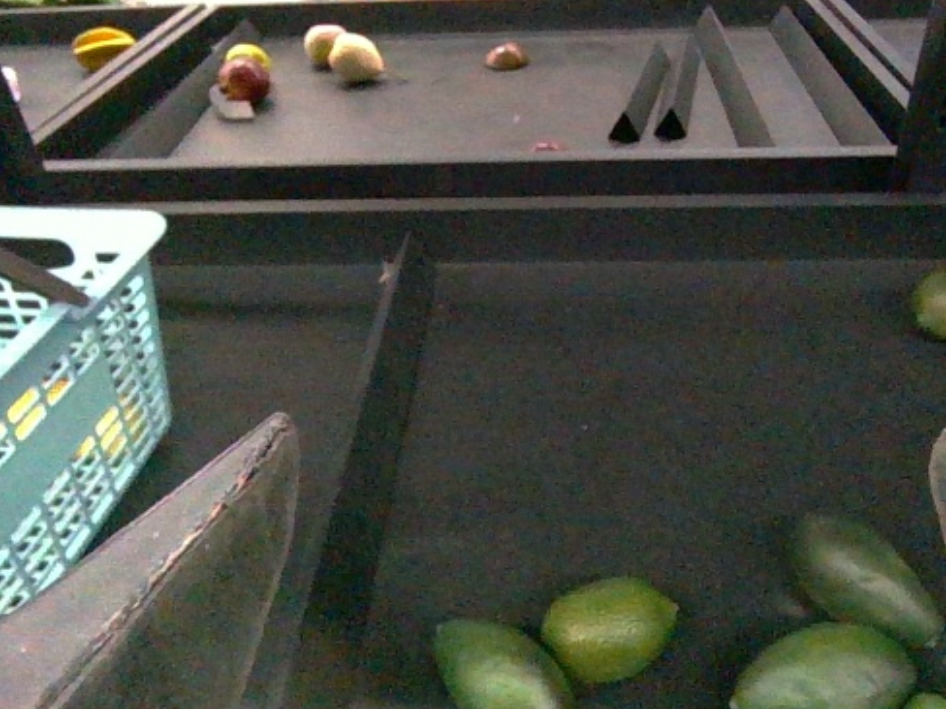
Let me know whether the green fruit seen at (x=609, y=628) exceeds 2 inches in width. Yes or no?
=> yes
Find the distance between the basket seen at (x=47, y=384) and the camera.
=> 18.2 inches
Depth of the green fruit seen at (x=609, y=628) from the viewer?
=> 17.8 inches
